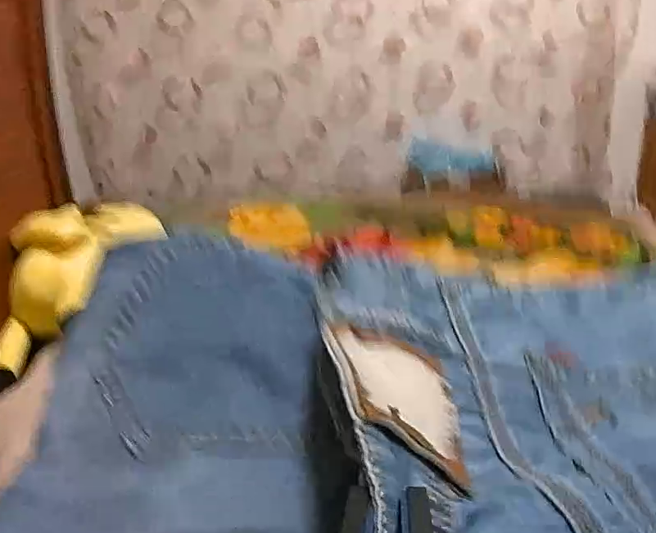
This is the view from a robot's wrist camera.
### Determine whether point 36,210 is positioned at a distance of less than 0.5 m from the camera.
No

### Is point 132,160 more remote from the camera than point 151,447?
Yes

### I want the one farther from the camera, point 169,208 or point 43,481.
point 169,208

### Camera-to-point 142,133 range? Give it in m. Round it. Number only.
1.8

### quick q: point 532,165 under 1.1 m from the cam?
No

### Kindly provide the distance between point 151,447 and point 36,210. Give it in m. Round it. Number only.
0.9

